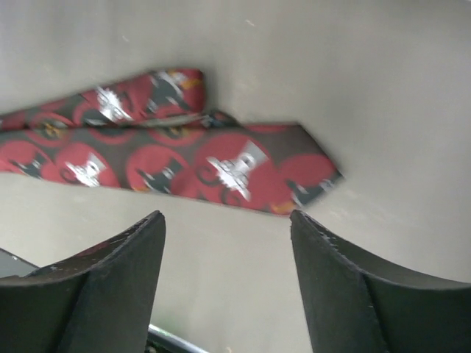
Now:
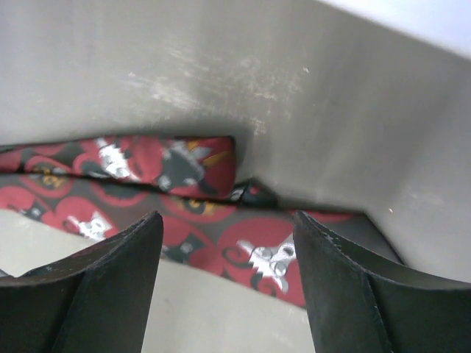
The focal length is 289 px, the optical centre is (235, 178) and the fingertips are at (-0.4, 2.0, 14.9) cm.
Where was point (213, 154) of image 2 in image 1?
[189, 80]
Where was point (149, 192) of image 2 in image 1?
[138, 129]
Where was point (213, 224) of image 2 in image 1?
[189, 146]
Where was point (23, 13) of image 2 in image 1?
out of view
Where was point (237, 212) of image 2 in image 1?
[207, 133]
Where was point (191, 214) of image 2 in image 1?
[171, 140]
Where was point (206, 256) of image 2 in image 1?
[183, 179]
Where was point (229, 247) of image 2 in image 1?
[201, 166]
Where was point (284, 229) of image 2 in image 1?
[242, 141]
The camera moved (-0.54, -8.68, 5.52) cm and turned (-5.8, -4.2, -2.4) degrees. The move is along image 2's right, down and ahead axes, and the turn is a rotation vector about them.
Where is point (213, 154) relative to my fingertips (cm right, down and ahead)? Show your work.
In image 1: (189, 80)
Lens distortion: small
Corrected for the turn = (189, 80) rotated by (5.8, 4.2, 2.4) degrees = (214, 46)
Parallax in y = 46 - 154 = -108 px
Pixels from centre = 46 - 178 = -132 px
Depth = (focal length * move down - pixels from centre * move ahead) / parallax = (289 * (-8.68) - (-132) * 5.52) / (-108) = (-2508.52 - (-728.64)) / (-108) = -1779.88 / (-108) = 16.5 cm
Right of the camera = (x - centre x) * depth / focal length = (213 - 235) * 16.5 / 289 = -1.3 cm
Down from the camera = (y - centre y) * depth / focal length = (154 - 178) * 16.5 / 289 = -1.4 cm
Offset = (right, down, depth) - fingertips = (-1.3, -1.4, 16.5) - (-0.4, 2.0, 14.9) = (-0.9, -3.4, 1.6) cm
Between the fingers? no
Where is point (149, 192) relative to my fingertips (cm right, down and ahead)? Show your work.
In image 1: (138, 129)
Lens distortion: small
Corrected for the turn = (138, 129) rotated by (5.8, 4.2, 2.4) degrees = (162, 96)
Parallax in y = 96 - 192 = -96 px
Pixels from centre = 96 - 178 = -82 px
Depth = (focal length * move down - pixels from centre * move ahead) / parallax = (289 * (-8.68) - (-82) * 5.52) / (-96) = (-2508.52 - (-452.64)) / (-96) = -2055.88 / (-96) = 21.4 cm
Right of the camera = (x - centre x) * depth / focal length = (149 - 235) * 21.4 / 289 = -6.4 cm
Down from the camera = (y - centre y) * depth / focal length = (192 - 178) * 21.4 / 289 = 1.0 cm
Offset = (right, down, depth) - fingertips = (-6.4, 1.0, 21.4) - (-0.4, 2.0, 14.9) = (-6.0, -1.0, 6.5) cm
Between the fingers? no
